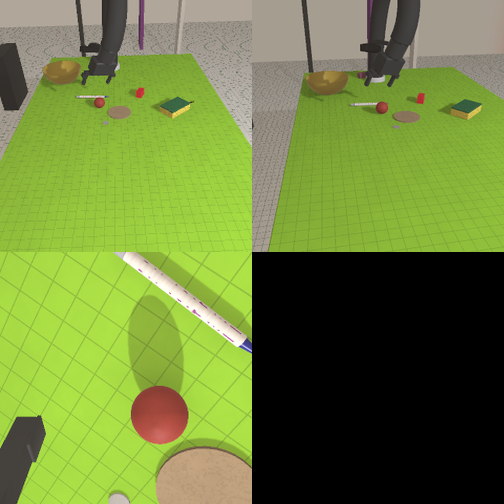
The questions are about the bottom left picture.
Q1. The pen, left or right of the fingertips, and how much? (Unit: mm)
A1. right by 27

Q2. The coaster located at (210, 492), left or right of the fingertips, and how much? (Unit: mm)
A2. right by 59

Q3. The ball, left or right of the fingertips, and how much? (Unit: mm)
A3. right by 10

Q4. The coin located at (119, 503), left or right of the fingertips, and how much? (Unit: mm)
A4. left by 19

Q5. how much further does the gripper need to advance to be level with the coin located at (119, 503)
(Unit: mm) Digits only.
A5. 42

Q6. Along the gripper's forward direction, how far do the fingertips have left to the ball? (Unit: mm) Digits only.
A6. 41

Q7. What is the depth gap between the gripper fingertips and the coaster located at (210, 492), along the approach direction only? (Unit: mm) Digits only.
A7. 34

